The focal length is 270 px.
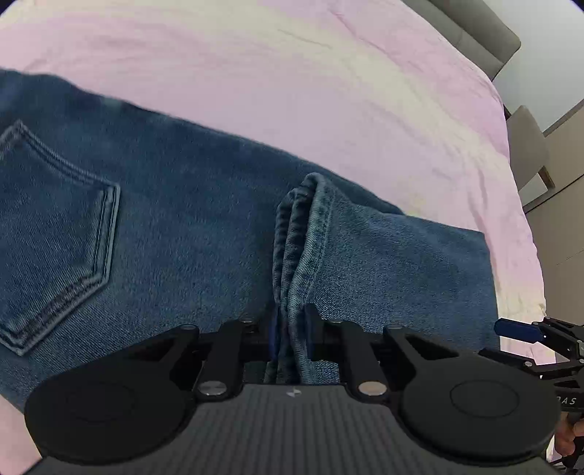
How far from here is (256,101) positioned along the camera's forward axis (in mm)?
247

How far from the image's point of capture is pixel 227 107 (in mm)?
226

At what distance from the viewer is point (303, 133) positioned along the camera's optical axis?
0.26m

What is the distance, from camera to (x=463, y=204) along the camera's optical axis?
369mm

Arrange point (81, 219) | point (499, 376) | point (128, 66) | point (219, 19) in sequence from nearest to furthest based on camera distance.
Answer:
point (499, 376) < point (81, 219) < point (128, 66) < point (219, 19)

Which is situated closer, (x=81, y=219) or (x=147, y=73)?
(x=81, y=219)

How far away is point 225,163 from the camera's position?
0.625 ft

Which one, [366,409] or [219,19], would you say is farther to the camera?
[219,19]

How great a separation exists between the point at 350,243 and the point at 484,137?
0.69m

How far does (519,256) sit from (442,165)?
0.30 meters

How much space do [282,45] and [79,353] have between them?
433 mm

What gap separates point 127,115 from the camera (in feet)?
0.58

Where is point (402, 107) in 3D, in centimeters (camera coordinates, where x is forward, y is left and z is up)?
(40.1, -18.7, 23.7)

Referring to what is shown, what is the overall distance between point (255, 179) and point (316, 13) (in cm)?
53.0

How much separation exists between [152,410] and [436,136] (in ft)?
1.75

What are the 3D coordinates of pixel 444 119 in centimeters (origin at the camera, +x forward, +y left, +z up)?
(47.8, -32.5, 27.1)

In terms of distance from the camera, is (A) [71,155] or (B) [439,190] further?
(B) [439,190]

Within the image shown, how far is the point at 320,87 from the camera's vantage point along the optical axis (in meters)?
0.31

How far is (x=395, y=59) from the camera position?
49.7 centimetres

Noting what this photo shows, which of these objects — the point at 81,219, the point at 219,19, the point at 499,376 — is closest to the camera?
the point at 499,376

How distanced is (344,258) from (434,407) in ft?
0.42

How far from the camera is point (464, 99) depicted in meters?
0.56

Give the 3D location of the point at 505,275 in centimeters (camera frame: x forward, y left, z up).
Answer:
(36.9, -37.2, -5.5)
